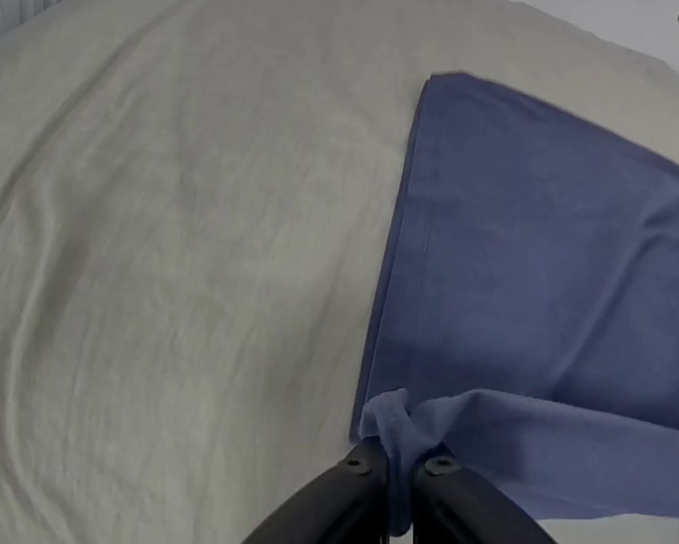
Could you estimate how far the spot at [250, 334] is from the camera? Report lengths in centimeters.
20.0 cm
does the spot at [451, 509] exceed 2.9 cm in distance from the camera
yes
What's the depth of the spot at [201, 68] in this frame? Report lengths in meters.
0.340 m
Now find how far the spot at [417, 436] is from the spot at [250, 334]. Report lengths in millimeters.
123 mm
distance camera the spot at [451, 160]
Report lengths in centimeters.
28.6 cm
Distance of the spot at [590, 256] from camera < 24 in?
yes
